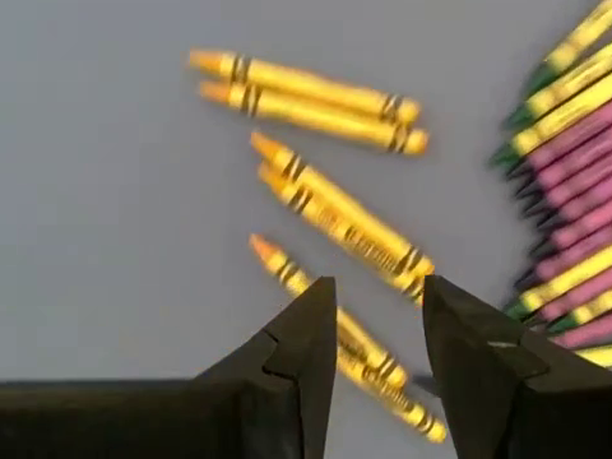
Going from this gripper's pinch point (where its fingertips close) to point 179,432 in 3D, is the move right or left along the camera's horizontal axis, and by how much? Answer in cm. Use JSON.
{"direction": "left", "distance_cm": 3.1}

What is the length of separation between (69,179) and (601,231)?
0.731ft

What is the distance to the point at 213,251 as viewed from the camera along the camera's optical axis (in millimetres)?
182

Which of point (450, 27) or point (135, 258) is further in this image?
point (135, 258)

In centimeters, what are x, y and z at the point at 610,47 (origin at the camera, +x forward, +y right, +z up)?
(14.4, 11.4, 6.8)

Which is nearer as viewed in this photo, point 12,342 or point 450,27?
point 450,27

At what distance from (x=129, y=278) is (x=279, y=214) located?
0.240ft

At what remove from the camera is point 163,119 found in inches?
6.91

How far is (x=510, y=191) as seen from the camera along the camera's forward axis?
0.16m

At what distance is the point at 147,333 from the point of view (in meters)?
0.19

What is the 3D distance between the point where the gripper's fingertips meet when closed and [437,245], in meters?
0.07

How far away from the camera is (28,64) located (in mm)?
179

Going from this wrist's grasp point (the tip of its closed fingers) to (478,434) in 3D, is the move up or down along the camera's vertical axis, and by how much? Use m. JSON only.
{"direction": "down", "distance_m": 0.019}

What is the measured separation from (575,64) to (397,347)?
135 mm

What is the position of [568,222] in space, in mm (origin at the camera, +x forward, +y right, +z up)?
(159, 107, 3)

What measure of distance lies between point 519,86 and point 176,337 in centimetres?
18.0

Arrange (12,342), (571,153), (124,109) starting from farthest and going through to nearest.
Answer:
(12,342) > (124,109) > (571,153)

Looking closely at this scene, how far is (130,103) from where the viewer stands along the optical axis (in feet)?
0.58

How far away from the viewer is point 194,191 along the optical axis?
17.9 cm

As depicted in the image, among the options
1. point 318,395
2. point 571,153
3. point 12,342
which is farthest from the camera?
point 12,342

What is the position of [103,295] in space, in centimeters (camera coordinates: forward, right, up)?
(19.1, -8.9, -2.9)

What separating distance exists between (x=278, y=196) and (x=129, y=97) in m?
0.07

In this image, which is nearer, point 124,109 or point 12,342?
point 124,109

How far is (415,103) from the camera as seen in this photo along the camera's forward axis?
0.16 metres

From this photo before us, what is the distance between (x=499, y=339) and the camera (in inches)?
2.65

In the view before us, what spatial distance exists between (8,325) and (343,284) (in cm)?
15.4

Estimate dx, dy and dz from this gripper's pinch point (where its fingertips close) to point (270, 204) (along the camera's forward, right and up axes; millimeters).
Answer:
(68, -35, 29)
